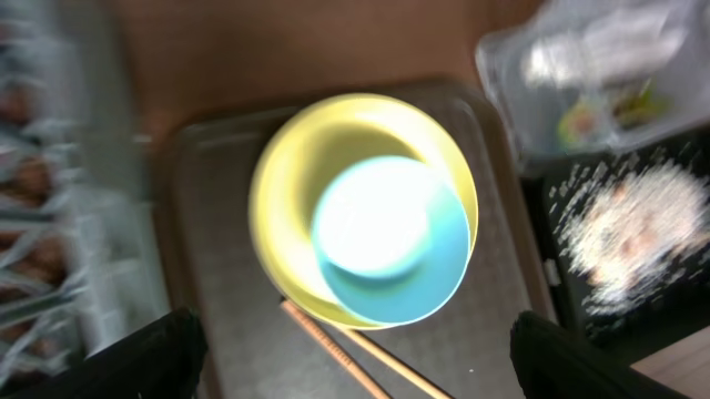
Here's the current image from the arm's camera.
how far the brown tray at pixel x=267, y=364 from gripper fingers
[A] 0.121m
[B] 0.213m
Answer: B
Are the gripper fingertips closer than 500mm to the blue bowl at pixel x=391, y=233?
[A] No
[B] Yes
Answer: B
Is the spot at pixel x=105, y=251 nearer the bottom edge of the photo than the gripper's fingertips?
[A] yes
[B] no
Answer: B
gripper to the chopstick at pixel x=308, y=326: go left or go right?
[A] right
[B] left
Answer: B
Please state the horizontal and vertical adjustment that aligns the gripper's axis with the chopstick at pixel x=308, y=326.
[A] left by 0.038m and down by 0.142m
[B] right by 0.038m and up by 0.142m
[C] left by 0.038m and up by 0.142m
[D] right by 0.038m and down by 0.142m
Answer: A
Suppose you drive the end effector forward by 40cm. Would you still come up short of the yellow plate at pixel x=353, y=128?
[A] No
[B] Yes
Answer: A
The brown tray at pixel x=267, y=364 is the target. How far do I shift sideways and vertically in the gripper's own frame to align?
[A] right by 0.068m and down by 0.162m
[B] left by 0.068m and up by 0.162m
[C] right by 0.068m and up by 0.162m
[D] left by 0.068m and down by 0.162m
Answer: D
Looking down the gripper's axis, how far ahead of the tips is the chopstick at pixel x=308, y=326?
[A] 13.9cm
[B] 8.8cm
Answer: A
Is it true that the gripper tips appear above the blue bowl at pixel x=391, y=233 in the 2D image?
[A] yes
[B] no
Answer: B
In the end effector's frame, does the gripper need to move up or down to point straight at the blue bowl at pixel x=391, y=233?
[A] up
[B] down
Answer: B
